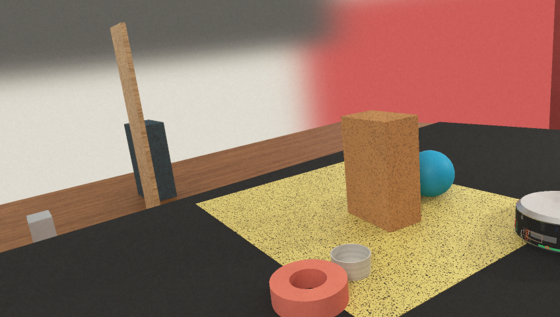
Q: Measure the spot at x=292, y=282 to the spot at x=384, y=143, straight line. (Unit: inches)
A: 6.9 in
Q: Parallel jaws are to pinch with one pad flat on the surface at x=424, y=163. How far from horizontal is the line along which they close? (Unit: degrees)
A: 42 degrees
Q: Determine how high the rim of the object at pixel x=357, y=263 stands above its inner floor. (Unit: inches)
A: 0.6 in
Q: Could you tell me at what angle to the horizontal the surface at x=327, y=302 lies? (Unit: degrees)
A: 90 degrees
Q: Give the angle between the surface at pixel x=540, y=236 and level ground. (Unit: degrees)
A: 90 degrees
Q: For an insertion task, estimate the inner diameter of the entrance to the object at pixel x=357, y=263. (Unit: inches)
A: 1.4 in
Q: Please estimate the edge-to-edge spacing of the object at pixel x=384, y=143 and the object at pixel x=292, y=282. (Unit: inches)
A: 4.5 in
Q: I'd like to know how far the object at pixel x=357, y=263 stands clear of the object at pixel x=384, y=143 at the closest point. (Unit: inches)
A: 2.8 in
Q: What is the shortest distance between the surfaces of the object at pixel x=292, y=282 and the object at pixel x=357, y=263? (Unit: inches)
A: 0.2 in
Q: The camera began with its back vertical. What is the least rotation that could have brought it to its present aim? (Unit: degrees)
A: 14 degrees
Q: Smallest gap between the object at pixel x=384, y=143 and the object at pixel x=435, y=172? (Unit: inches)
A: 1.6 in
